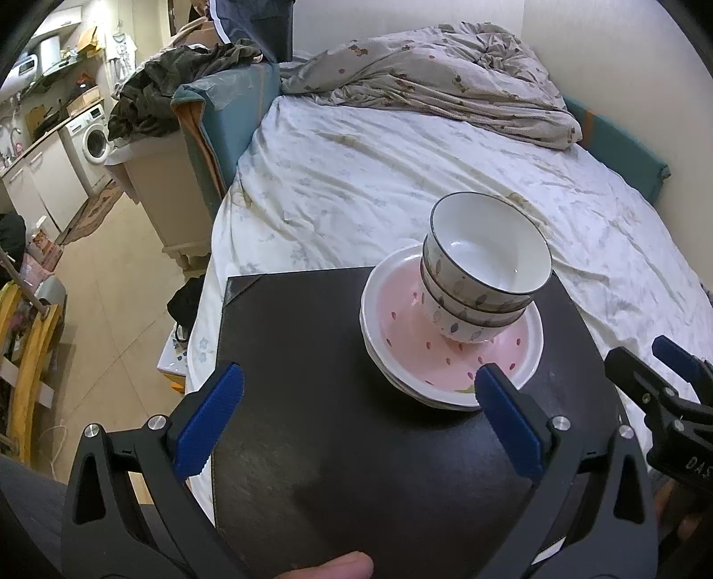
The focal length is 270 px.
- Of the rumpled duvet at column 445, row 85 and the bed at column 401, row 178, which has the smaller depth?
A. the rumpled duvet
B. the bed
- B. the bed
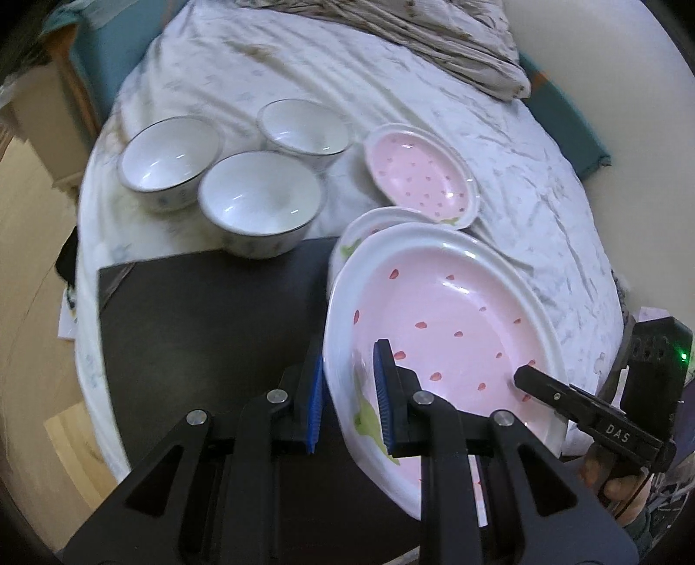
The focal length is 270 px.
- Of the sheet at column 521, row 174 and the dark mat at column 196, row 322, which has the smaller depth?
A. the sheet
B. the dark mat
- B. the dark mat
